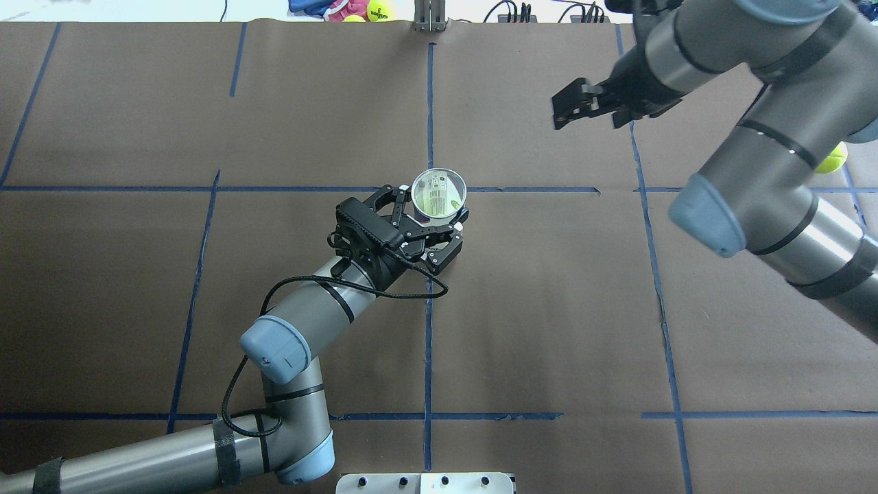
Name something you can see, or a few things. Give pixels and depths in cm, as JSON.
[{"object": "spare tennis ball on desk", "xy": [376, 10], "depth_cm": 112.3}, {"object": "aluminium frame post", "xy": [429, 16], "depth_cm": 99.2}]
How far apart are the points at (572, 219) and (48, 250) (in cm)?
93.9
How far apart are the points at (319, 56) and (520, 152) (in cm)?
46.9
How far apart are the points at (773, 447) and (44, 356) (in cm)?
116.6
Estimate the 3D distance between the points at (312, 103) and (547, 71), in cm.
48.7
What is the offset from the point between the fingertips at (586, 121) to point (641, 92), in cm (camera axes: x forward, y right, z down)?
-15.4, 1.2, 0.9
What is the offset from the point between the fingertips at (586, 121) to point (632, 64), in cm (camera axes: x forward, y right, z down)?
-15.7, 0.1, -2.0
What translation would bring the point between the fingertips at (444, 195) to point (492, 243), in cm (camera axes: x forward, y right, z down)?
17.0, 8.8, 6.7
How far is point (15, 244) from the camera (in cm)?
85.2
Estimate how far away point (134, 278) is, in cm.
82.5
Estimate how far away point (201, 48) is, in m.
1.012
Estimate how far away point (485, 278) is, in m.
0.836
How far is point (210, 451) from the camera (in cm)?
55.3
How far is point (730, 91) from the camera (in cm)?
98.3
